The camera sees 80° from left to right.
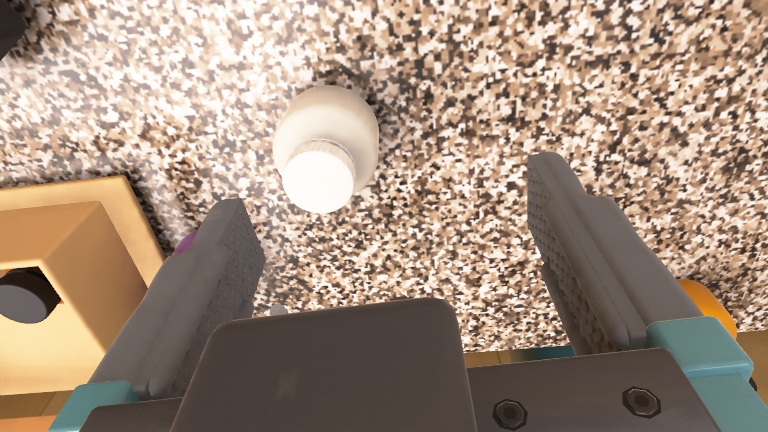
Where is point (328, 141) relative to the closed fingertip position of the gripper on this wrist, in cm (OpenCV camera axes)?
(-2.6, -3.1, 4.4)

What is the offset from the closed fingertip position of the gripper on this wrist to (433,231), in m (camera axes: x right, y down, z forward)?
(0.030, 0.012, 0.130)

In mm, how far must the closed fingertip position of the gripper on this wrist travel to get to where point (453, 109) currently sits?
108

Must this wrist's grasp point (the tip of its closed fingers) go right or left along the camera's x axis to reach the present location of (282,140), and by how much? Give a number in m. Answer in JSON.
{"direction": "left", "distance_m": 0.049}

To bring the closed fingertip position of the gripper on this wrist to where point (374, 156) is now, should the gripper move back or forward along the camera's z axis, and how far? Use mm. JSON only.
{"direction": "forward", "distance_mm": 63}

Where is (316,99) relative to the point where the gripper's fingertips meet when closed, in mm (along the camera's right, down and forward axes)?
(-33, -53, 58)

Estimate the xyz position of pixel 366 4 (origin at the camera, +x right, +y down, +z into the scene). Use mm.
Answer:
(-8, -100, 216)

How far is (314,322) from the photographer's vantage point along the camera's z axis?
55 mm

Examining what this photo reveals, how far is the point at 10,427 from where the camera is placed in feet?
1.11

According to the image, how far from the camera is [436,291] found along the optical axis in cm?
31.7

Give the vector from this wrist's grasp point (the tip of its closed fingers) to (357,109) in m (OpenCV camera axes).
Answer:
(-0.014, -0.049, 0.062)

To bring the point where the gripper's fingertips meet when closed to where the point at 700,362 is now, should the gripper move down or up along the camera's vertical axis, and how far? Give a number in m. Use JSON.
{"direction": "down", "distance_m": 0.026}

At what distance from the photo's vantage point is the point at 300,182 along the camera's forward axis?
20.0 cm

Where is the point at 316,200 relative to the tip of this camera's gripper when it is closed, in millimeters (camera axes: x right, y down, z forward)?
(-31, -5, 47)

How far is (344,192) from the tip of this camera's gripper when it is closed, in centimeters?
4.9

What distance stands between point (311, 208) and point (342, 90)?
6.5 centimetres

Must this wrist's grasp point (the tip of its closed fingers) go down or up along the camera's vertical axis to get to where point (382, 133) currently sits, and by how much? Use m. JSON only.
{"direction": "up", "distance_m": 0.044}

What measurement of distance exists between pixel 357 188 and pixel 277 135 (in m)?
0.05

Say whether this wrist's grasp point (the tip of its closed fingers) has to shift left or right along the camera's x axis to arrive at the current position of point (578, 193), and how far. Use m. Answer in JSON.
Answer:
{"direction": "right", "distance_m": 0.051}

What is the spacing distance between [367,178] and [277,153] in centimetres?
4.5
